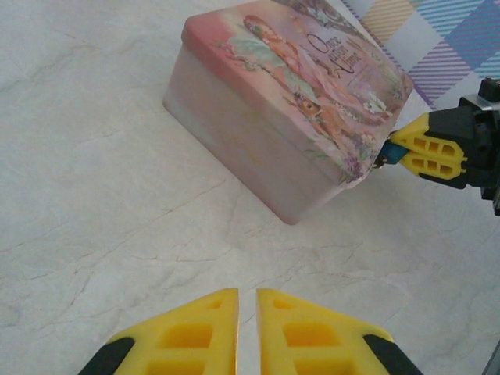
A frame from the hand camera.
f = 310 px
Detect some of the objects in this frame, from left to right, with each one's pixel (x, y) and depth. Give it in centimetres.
1. pink decorative tin box: [290, 96], 23.4 cm
2. checkered cloth: [447, 48], 61.0 cm

